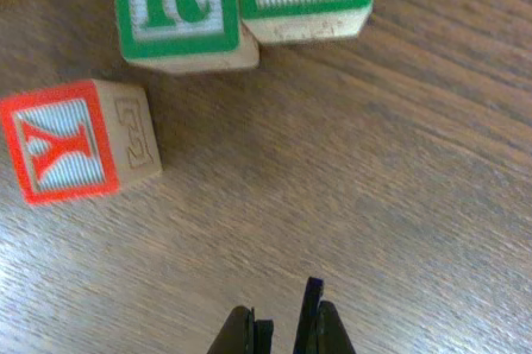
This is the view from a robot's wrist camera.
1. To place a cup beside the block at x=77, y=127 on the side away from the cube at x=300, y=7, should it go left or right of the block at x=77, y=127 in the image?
left
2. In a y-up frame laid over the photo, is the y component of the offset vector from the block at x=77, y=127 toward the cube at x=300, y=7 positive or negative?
positive
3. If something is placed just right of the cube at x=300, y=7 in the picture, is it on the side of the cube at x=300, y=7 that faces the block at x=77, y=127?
no
